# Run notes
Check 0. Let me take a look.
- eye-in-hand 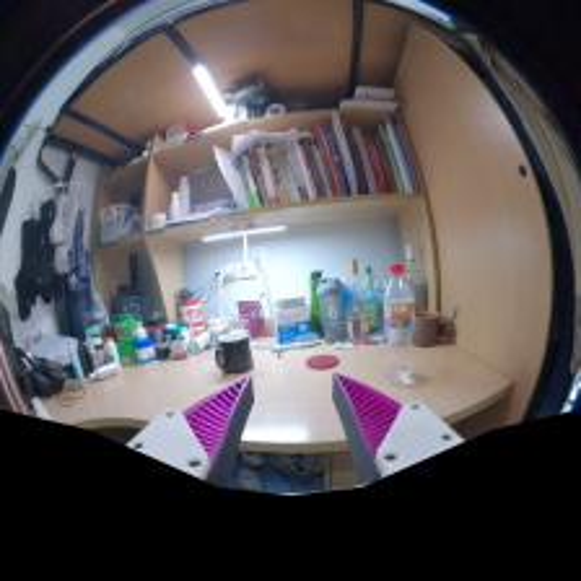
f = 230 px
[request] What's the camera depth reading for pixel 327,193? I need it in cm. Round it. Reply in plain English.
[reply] It's 71 cm away.
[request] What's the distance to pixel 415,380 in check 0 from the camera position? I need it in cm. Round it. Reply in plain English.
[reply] About 42 cm.
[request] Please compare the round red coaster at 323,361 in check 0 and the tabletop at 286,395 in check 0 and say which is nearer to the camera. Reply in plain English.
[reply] The tabletop is in front.
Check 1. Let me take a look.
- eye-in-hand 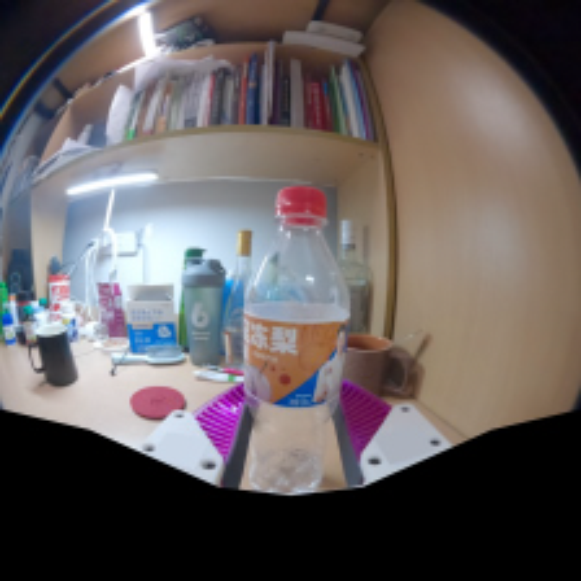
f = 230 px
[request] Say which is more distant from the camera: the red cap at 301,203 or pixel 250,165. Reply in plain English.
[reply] The more distant is pixel 250,165.
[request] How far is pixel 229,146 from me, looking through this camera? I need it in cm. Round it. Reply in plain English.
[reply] The depth is 39 cm.
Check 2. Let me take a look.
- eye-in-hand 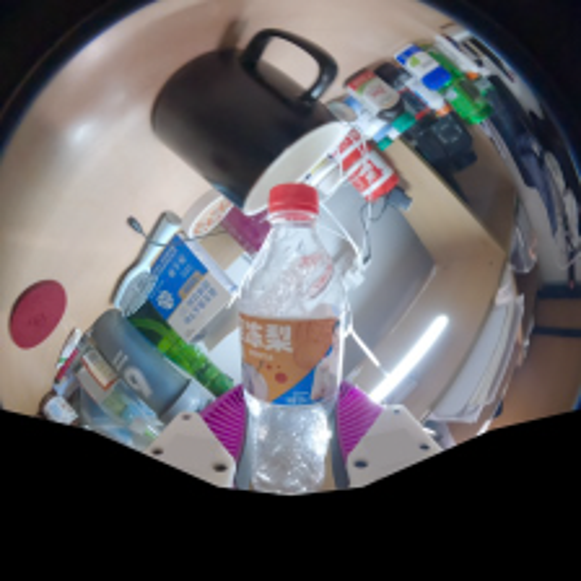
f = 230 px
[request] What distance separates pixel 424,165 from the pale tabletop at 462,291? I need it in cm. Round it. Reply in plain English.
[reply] About 30 cm, straight-line.
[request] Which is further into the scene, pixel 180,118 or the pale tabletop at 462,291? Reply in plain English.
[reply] That would be the pale tabletop at 462,291.
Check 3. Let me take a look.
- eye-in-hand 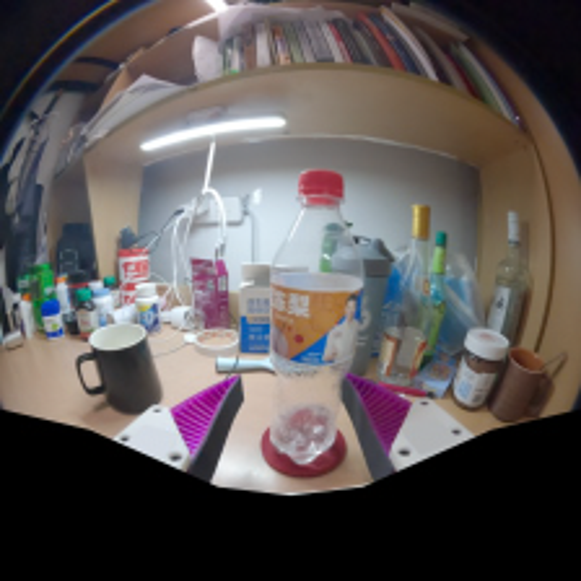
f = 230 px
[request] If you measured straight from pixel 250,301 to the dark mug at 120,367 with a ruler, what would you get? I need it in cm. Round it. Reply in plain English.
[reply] Just about 25 cm.
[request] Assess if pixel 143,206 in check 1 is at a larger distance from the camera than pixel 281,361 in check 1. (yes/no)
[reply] Yes
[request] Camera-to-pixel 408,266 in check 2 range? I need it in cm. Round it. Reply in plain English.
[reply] Roughly 69 cm.
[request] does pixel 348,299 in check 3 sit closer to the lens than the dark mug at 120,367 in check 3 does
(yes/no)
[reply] Yes
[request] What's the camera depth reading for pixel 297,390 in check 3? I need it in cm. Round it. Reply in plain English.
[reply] 13 cm or so.
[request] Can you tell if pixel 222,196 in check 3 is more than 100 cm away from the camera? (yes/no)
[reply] No
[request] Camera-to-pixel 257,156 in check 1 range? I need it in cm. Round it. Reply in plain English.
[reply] It's 46 cm away.
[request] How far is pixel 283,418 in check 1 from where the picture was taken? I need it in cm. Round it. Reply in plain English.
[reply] Close to 10 cm.
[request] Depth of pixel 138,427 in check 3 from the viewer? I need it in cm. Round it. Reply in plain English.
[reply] Looks like 7 cm.
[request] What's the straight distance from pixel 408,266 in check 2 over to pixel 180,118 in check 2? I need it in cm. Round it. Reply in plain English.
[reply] 76 cm
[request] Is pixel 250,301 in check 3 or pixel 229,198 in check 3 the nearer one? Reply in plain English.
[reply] pixel 250,301 in check 3
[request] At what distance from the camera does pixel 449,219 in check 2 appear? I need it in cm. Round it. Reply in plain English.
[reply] Around 43 cm.
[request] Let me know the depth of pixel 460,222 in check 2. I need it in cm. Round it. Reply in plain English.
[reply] 40 cm from the camera.
